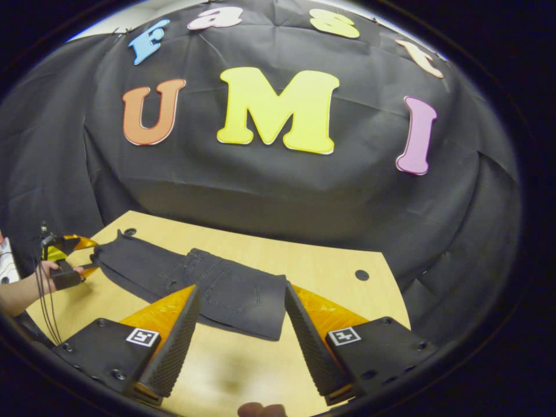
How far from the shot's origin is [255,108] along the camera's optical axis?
1.669 feet

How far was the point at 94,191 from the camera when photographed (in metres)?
0.594

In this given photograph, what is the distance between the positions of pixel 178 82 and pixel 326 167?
2.098 feet

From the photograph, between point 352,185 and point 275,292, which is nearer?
point 275,292

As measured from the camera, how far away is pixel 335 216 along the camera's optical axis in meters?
0.665

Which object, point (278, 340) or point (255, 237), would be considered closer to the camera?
point (278, 340)

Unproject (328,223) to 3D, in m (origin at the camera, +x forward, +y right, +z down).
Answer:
(0.680, 0.190, 0.061)

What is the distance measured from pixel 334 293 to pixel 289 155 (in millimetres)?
498

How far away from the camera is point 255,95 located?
488mm

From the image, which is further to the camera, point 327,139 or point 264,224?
point 264,224

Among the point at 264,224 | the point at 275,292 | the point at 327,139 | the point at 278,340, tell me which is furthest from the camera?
the point at 264,224

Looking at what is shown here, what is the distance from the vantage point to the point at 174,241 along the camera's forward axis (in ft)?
1.956

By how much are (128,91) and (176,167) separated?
48.5 cm

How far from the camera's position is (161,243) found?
1.859ft

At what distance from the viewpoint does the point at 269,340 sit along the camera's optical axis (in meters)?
0.318

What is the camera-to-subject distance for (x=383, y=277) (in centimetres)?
56.3

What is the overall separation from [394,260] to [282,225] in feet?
1.978

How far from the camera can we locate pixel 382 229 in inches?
26.35

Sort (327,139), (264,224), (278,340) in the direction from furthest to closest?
1. (264,224)
2. (327,139)
3. (278,340)

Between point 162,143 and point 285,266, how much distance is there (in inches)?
26.67

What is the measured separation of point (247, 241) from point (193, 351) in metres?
0.475

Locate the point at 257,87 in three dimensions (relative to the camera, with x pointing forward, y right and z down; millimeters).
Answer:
(475, -42, -438)

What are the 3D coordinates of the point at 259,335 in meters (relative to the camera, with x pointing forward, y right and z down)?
(0.321, -0.025, 0.319)
